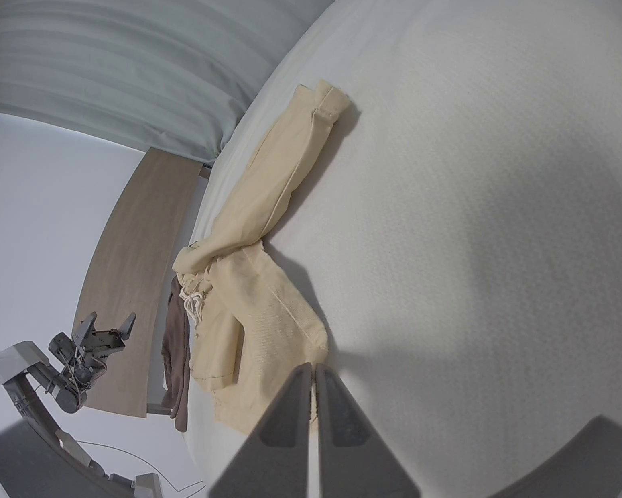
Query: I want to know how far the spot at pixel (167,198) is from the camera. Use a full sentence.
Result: The spot at pixel (167,198) appears at a camera distance of 106.6 centimetres.
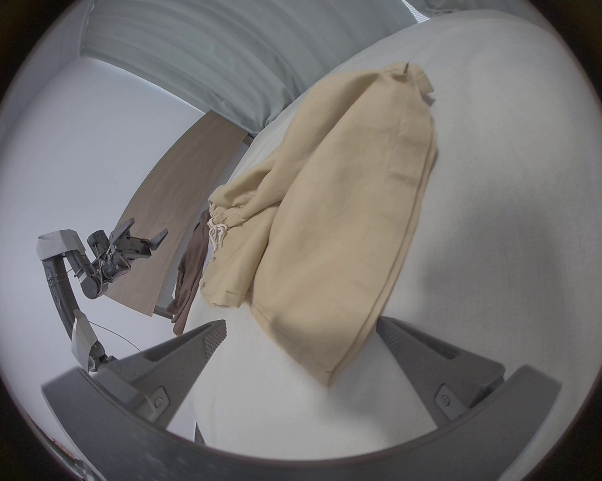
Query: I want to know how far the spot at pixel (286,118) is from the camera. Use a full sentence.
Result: The spot at pixel (286,118) appears at a camera distance of 60.6 centimetres.
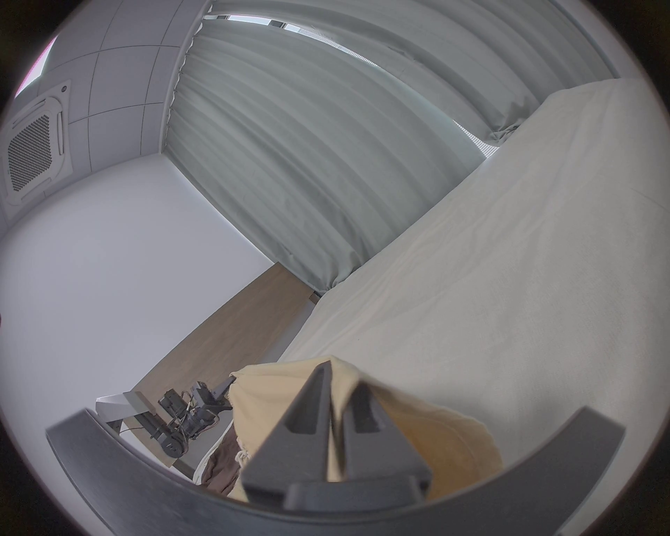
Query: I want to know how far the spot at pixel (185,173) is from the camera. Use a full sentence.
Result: The spot at pixel (185,173) appears at a camera distance of 138.4 centimetres.
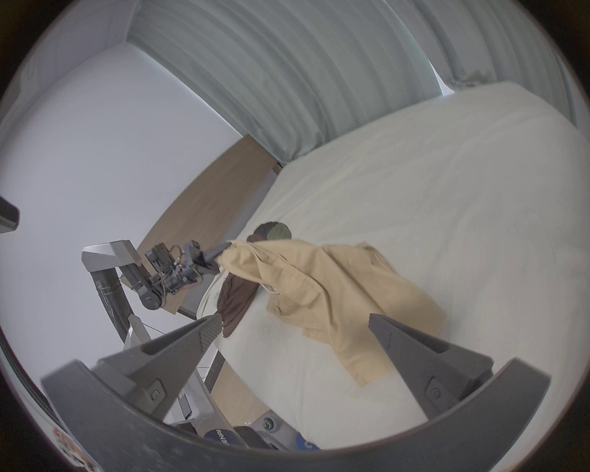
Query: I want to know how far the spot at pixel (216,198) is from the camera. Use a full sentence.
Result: The spot at pixel (216,198) appears at a camera distance of 103.8 centimetres.
